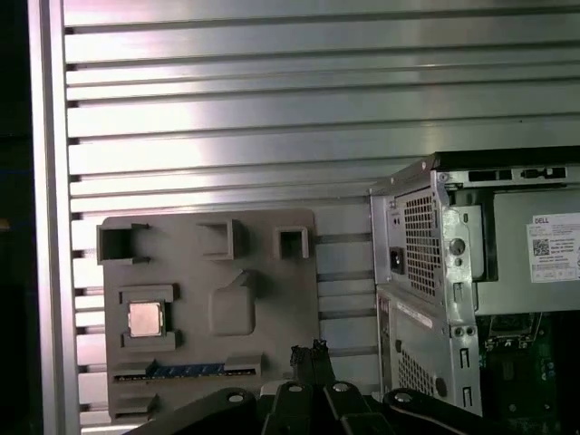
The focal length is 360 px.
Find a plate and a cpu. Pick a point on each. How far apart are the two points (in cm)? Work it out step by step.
Plate: pixel (271, 300), depth: about 36.9 cm
Cpu: pixel (145, 319), depth: about 35.1 cm
Difference across the image: about 12.4 cm
Depth difference = 36.9 - 35.1 = 1.8 cm
Distance = sqrt(difference across the image^2 + depth difference^2) = sqrt(12.4^2 + 1.8^2) = 12.5 cm
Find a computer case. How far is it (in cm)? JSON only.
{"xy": [427, 273], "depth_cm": 27.2}
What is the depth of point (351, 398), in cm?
10.3
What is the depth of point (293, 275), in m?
0.371
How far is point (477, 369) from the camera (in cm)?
20.6
